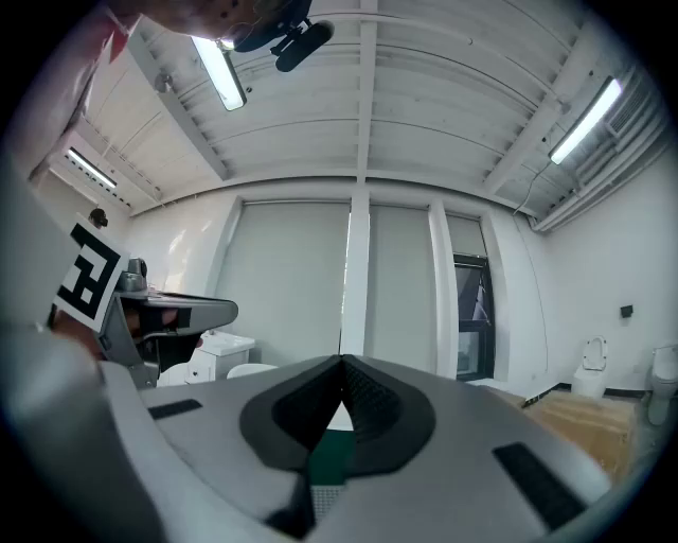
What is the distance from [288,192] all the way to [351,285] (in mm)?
1476

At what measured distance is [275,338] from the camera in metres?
1.523

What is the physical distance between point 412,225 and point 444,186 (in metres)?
0.646

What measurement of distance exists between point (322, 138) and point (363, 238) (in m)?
1.202

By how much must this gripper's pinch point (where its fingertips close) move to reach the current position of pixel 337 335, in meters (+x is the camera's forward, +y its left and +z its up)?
(1.404, 0.025, -0.548)

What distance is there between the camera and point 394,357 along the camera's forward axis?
1435mm

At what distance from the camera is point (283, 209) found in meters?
1.973

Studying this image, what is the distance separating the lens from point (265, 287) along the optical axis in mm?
1681

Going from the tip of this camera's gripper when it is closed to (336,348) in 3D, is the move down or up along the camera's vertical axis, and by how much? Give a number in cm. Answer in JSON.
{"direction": "down", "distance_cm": 66.8}

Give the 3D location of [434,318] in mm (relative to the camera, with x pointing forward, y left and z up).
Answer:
(1518, -994, -469)

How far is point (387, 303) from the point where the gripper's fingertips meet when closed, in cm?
157.8

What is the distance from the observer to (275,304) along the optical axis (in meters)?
1.622

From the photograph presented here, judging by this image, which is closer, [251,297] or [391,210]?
[251,297]

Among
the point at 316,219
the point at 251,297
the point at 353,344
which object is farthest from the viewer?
the point at 316,219

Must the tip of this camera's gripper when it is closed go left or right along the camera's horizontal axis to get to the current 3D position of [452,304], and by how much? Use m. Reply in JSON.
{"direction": "right", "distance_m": 1.100}

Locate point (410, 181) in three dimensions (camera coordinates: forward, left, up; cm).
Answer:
(174.2, -87.0, 115.3)

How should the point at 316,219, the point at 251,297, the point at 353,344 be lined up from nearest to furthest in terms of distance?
the point at 353,344, the point at 251,297, the point at 316,219

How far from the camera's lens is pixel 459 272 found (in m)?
1.740

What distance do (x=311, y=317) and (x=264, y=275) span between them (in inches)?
29.05

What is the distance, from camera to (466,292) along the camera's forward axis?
67.03 inches

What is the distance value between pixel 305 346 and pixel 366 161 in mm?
2033

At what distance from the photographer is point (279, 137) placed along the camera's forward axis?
139.9 cm

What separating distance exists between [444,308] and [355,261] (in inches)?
40.57

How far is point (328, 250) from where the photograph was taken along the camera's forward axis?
5.796 ft

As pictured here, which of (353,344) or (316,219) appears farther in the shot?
(316,219)

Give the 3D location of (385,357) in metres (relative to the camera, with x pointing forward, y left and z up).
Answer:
(1.439, -0.436, -0.821)

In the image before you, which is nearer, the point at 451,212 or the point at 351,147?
the point at 351,147
